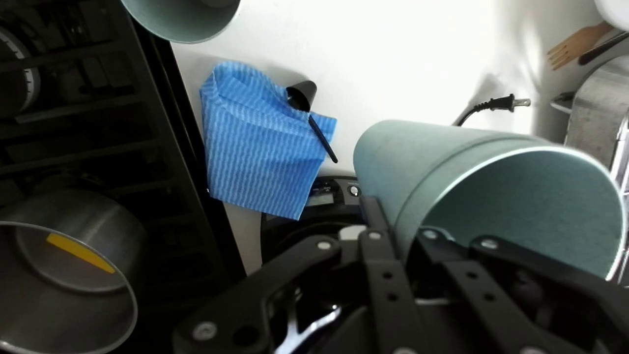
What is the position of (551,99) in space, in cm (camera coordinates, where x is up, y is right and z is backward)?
(9.6, 27.8, -42.9)

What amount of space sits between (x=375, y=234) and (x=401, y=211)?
1.7 cm

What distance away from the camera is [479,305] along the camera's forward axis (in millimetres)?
85

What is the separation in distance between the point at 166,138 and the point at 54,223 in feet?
0.432

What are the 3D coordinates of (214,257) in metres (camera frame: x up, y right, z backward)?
(-0.104, -0.137, -0.480)

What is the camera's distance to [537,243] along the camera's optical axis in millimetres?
173

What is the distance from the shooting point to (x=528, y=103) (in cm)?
39.6

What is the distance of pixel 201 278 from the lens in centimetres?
49.6

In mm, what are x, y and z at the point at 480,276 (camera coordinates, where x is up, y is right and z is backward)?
(-26, 44, -97)

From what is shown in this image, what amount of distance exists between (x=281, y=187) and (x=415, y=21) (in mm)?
239

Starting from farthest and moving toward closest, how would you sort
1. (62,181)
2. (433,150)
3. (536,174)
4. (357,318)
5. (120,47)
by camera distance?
(62,181), (120,47), (536,174), (433,150), (357,318)

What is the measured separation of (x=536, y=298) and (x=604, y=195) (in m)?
0.072

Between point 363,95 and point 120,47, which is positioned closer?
point 120,47

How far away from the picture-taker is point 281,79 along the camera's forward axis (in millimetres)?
406

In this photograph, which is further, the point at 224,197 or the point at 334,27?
the point at 224,197

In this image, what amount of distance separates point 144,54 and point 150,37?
0.96 inches

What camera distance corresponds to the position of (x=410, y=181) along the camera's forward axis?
0.465ft

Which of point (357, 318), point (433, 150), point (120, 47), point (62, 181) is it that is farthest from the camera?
point (62, 181)

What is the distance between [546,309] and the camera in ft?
0.340

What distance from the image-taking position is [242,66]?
15.52 inches

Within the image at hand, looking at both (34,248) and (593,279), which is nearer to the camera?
(593,279)

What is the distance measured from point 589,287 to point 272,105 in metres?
0.348

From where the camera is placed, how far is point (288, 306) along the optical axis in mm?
102
